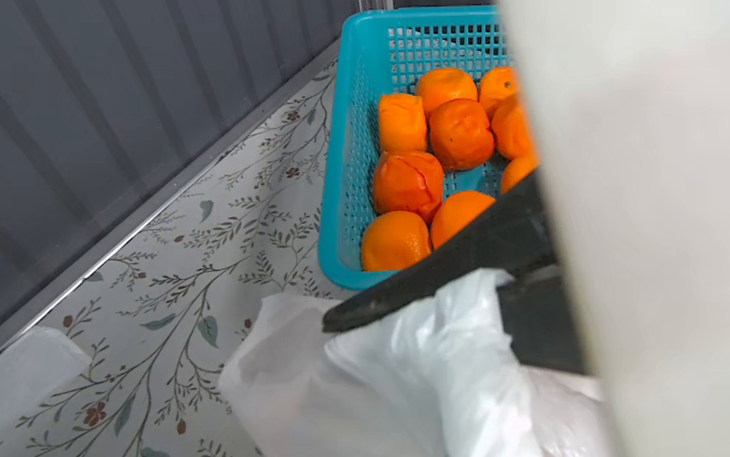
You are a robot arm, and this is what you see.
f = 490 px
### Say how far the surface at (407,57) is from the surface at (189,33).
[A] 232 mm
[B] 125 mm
[A]

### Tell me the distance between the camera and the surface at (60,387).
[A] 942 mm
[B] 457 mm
[B]

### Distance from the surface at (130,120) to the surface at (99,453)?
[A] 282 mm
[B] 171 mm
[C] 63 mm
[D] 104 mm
[A]

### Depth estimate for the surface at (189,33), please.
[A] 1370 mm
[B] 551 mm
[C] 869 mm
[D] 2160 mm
[B]

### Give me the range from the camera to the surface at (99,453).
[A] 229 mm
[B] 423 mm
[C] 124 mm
[B]

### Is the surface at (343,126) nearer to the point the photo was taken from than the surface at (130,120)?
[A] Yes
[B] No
[A]

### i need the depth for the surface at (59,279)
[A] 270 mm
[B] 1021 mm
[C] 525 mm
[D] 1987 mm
[C]

